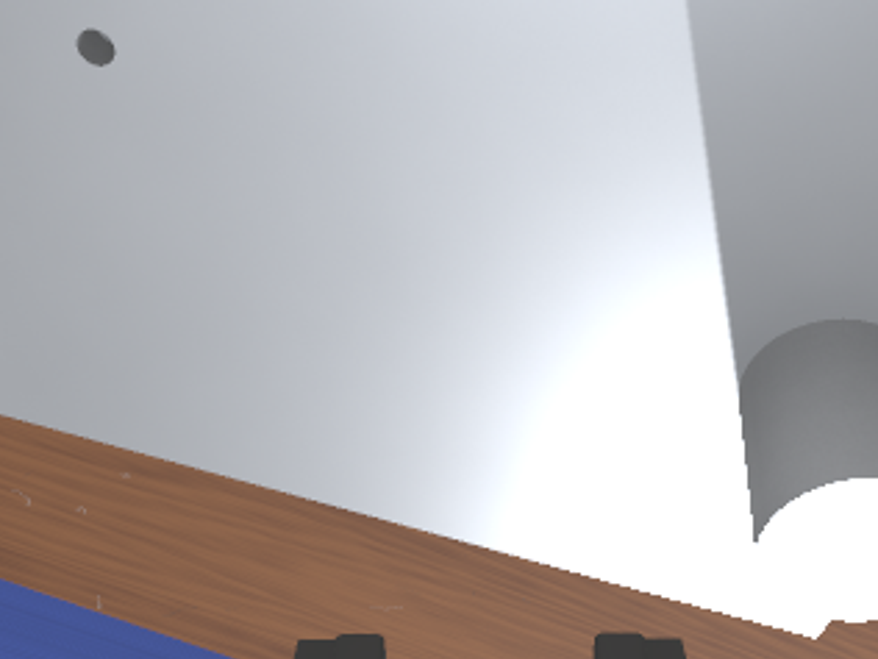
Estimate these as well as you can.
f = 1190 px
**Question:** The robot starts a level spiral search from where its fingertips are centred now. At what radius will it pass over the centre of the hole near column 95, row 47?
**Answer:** 8 centimetres

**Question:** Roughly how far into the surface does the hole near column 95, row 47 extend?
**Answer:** 1 centimetre

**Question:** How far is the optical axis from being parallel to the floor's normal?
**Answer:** 38°

